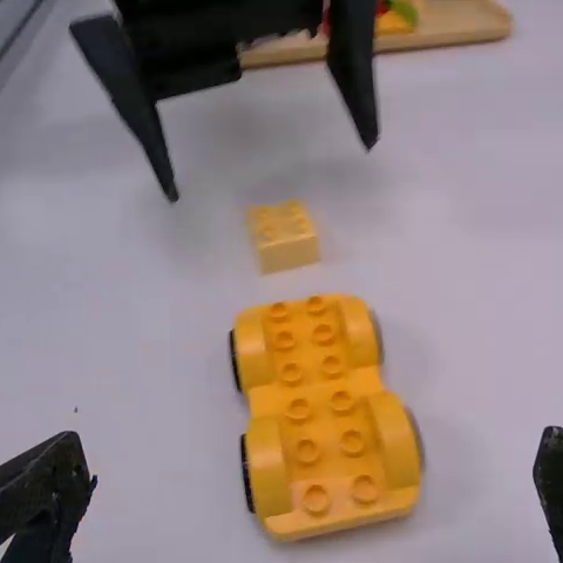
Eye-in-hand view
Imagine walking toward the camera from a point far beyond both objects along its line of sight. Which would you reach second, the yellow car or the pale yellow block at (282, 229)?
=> the yellow car
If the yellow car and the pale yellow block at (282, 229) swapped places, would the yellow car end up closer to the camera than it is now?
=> no
